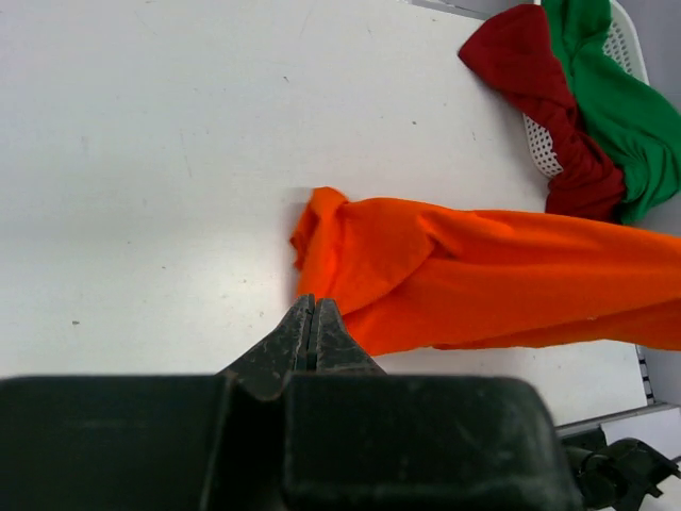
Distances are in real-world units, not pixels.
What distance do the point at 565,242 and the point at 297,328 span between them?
355 millimetres

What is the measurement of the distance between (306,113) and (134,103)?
221 millimetres

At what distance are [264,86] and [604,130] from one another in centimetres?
56.0

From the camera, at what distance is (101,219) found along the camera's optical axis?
0.469 meters

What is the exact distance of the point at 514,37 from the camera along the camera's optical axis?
0.670 metres

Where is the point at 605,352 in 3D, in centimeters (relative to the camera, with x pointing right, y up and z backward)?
(45.8, -15.6, -69.2)

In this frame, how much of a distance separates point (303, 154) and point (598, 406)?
0.611 meters

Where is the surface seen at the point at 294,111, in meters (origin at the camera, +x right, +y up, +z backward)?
(-0.053, 0.206, -0.578)

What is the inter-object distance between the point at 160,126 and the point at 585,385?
0.737m

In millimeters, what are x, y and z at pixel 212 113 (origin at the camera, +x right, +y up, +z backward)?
(-155, 189, -537)

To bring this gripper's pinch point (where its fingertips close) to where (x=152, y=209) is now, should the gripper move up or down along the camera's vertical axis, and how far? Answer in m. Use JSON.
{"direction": "up", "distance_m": 0.076}

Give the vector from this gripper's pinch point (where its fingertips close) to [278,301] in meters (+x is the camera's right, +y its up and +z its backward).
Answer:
(-0.062, -0.036, -0.372)

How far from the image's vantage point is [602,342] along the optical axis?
27.35 inches

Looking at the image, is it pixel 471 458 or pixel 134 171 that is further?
pixel 134 171

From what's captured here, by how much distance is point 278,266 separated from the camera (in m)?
0.530

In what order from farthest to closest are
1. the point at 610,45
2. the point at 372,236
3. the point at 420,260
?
the point at 610,45 → the point at 372,236 → the point at 420,260

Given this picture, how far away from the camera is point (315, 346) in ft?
0.315

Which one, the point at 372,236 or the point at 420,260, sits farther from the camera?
the point at 372,236

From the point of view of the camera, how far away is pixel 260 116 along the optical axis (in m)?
0.559

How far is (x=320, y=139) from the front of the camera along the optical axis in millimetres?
584

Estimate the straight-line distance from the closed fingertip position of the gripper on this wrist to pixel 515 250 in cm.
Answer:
32.0

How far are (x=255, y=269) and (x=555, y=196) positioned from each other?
0.508 m

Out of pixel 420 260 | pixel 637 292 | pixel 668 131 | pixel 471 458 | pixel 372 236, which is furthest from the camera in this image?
pixel 668 131

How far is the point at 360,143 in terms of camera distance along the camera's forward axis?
0.605 m

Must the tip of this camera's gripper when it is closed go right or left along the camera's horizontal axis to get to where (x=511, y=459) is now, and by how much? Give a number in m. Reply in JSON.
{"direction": "right", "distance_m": 0.018}

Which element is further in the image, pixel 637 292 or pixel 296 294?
pixel 296 294

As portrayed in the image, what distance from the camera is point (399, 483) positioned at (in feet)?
0.097
